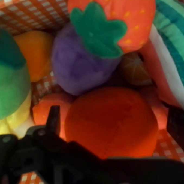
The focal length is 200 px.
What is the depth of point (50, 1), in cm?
13.8
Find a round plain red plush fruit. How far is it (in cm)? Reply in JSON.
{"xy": [112, 125], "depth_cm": 14.2}
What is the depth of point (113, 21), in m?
0.107
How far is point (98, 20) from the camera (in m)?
0.111
